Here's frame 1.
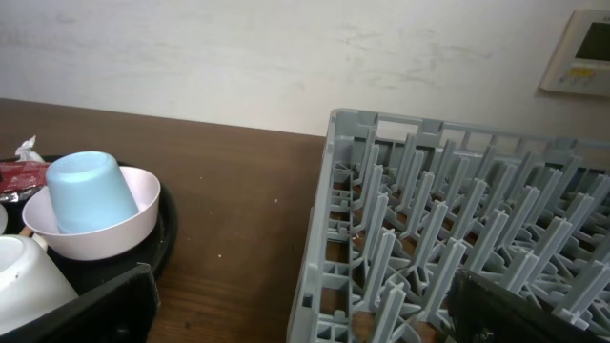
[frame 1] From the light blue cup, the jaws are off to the right as seen in the photo.
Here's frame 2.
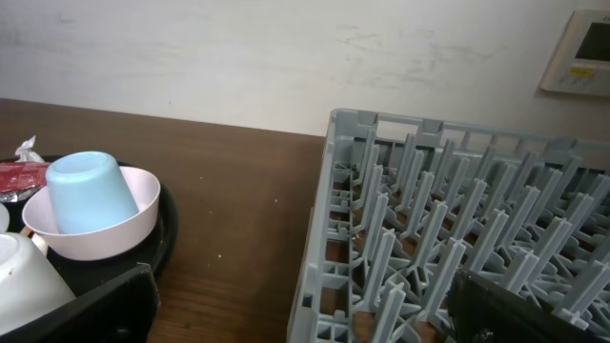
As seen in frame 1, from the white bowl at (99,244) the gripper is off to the right.
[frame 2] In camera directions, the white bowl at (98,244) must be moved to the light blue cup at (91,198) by 0.01 meters to the left, 0.04 meters up and 0.00 meters forward.
